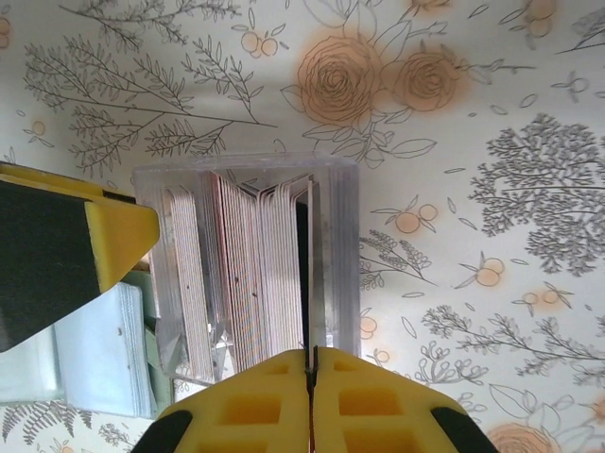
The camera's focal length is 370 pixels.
### Give me the depth of the spot at (247, 274).
6.5 in

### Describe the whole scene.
A clear plastic box holding a row of thin, card-like items stands on a white surface printed with line-drawn plants and orange flowers. Yellow and black gripper parts reach in from the bottom, and another yellow and black object is at the left. Pale blue and green items lie at the lower left.

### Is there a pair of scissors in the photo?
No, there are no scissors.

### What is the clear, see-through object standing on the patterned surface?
It is a clear plastic box.

### Estimate the distance from the camera to the surface at (234, 393).
2.7 in

